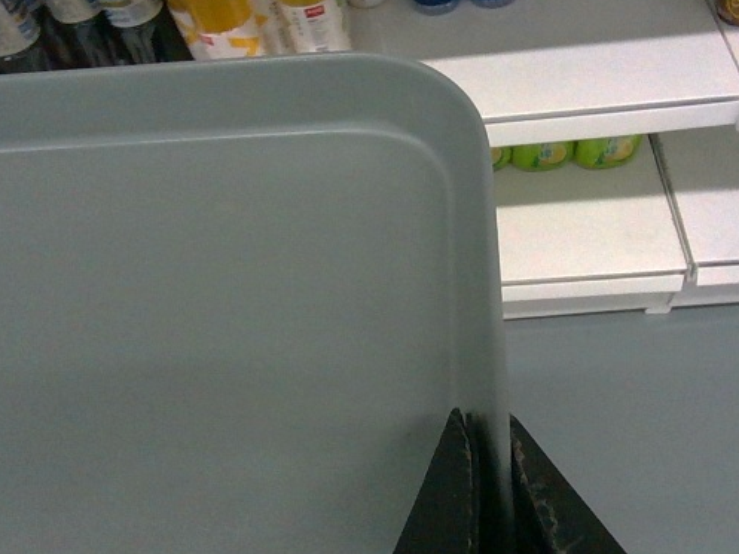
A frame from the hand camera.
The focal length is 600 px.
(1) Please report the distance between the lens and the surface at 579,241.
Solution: Its depth is about 863 mm.
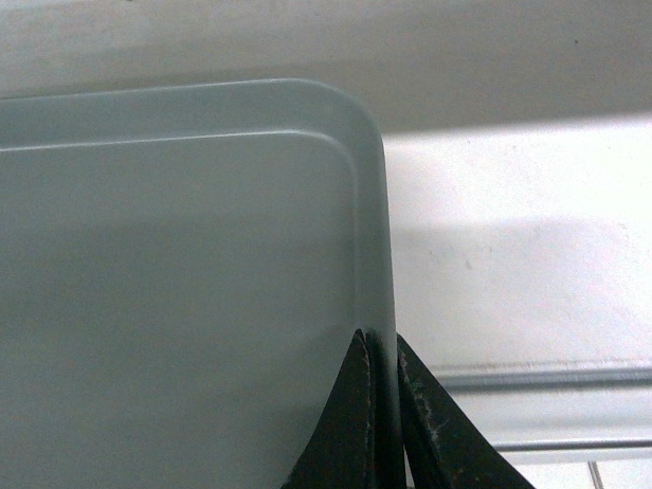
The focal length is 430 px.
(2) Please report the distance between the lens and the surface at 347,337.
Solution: Its depth is about 110 mm.
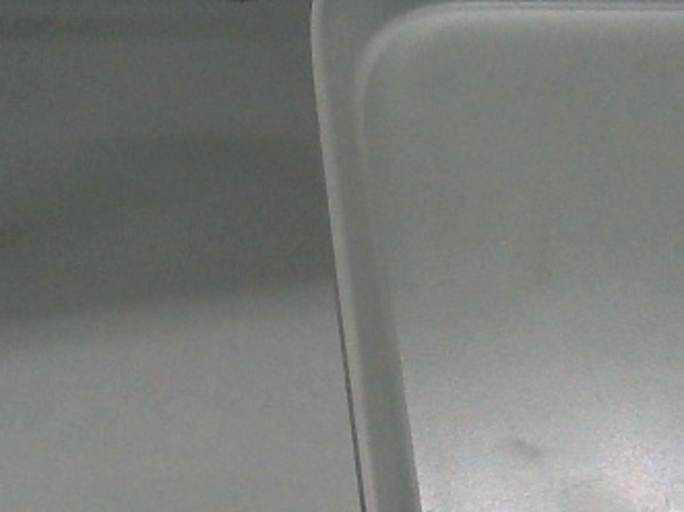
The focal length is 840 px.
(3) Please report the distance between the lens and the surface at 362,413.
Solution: Its depth is about 107 mm.
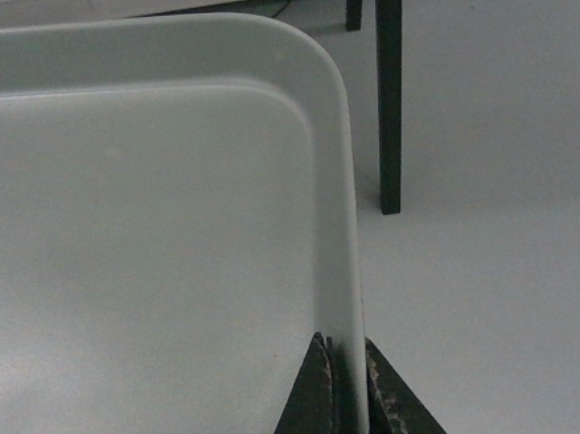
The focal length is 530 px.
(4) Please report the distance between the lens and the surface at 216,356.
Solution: Its depth is about 104 mm.
